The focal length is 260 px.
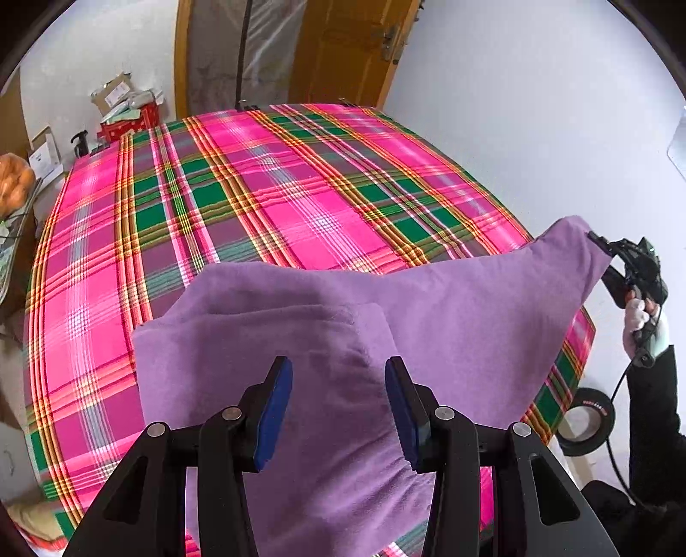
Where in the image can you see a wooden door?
[344, 47]

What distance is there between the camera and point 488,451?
60mm

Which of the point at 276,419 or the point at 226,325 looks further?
the point at 226,325

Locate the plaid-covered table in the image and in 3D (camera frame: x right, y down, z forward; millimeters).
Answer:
(266, 179), at (-95, -145, 303)

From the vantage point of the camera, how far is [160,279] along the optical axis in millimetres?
200

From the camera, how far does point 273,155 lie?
0.340 meters

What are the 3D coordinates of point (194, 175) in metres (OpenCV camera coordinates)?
(-0.194, -0.158, 0.285)

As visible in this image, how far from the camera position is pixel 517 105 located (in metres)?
0.630

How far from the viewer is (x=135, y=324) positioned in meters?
0.172

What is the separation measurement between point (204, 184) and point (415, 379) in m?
0.319

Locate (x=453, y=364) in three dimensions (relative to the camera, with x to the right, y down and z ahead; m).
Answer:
(0.098, 0.061, 0.211)

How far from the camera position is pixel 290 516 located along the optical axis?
0.114 meters

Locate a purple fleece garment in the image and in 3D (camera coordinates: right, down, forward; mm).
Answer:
(449, 308), at (105, 13, 240)

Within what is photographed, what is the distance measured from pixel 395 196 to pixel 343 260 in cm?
15.0

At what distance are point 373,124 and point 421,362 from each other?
52.9cm

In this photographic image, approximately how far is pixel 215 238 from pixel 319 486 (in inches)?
9.13

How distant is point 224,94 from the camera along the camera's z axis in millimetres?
1291

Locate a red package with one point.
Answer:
[127,128]

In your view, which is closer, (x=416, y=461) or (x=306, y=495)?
(x=416, y=461)

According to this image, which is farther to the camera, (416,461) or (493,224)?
(493,224)

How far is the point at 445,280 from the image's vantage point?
0.834 ft
